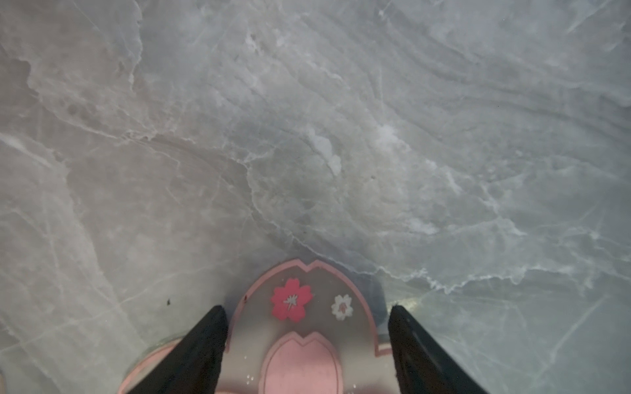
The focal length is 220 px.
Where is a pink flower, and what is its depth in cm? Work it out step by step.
Location: (290, 297)
Opposite edges: (274, 293), (304, 305)
Size in pixels = sqrt((304 - 274)^2 + (305 - 293)^2) = 32 px
Physical size: about 1.4 cm
Distance = focal length * physical size / size in pixels = 220 * 1.4 / 32 = 9.6 cm
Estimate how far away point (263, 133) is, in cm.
10.5
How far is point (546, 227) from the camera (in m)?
0.110
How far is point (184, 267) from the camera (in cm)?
9.9
